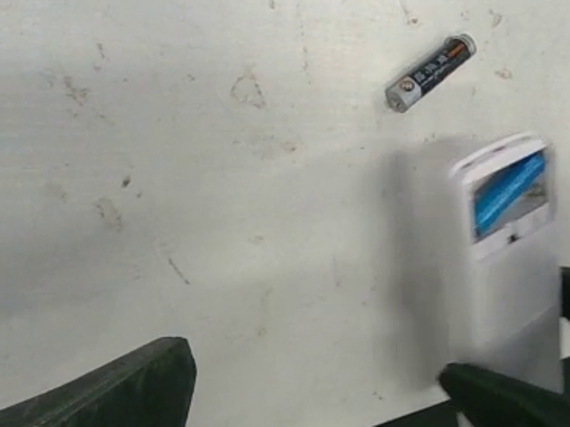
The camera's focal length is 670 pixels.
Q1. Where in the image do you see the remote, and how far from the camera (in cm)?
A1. (510, 284), 23.2 centimeters

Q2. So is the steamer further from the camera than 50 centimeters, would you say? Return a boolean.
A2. I can't tell, because I don't see any steamer.

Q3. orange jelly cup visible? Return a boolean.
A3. False

